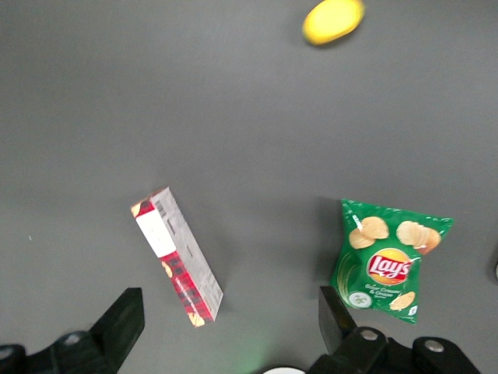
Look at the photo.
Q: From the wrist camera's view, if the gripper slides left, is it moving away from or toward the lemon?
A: away from
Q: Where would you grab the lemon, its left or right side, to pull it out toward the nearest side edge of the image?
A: right
